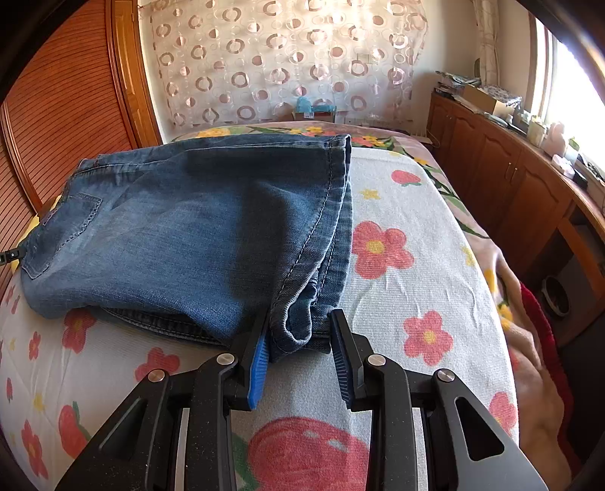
- Please report the distance between the lens and the hem folds at (299,324). Use centimeters.
- About 10.9 centimeters.
- How far off is the surface at (186,200) from whoever took this picture (centimeters)?
- About 17.9 centimeters.
- How far off is the surface at (401,114) from whoever took this picture (centimeters)?
- About 156.0 centimeters.
